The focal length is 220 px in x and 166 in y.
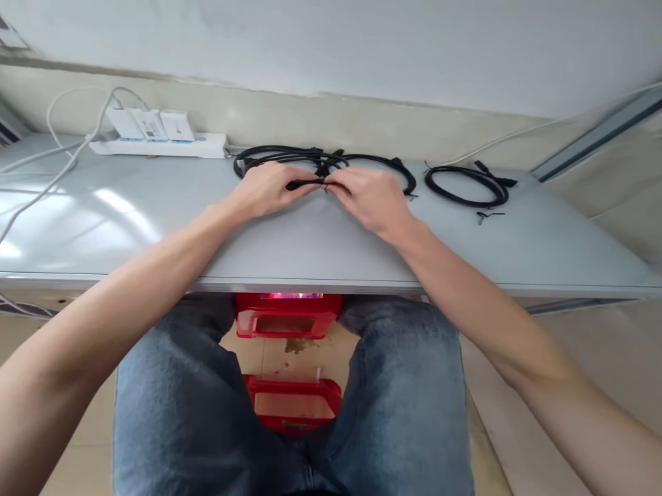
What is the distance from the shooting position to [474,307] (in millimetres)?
269

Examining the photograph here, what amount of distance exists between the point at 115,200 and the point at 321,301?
0.696 metres

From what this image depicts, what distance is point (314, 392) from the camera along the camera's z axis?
2.237 ft

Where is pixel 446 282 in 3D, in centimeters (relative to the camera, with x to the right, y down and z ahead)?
(13.2, 5.3, 27.8)

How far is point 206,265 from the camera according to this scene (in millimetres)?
239

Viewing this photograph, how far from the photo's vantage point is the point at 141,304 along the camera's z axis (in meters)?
0.176

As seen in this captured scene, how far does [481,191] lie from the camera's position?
1.571 feet

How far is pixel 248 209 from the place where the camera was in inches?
10.15

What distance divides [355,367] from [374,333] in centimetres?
10.8

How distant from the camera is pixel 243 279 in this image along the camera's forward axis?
264mm

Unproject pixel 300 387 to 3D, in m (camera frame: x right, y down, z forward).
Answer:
(-0.097, 0.572, 0.670)

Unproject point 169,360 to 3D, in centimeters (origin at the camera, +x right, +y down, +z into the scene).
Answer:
(-21.2, 19.6, 26.0)

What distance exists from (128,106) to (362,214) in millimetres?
438

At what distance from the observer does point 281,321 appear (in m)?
0.835

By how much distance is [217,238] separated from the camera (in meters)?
0.241

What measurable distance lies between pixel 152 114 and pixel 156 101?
0.074m
